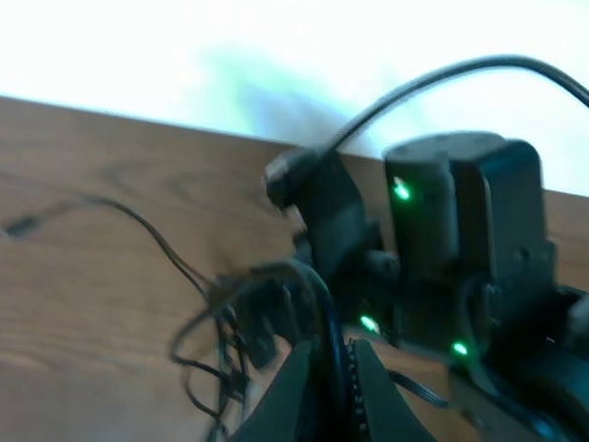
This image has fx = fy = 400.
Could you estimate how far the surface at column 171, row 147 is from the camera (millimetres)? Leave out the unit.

612

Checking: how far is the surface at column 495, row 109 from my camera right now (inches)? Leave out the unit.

21.6

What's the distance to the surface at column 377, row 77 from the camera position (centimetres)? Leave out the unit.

51.3

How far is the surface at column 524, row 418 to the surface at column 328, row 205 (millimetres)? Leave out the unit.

152

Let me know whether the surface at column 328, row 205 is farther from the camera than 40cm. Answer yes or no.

no

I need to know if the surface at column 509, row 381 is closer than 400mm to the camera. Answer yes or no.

yes

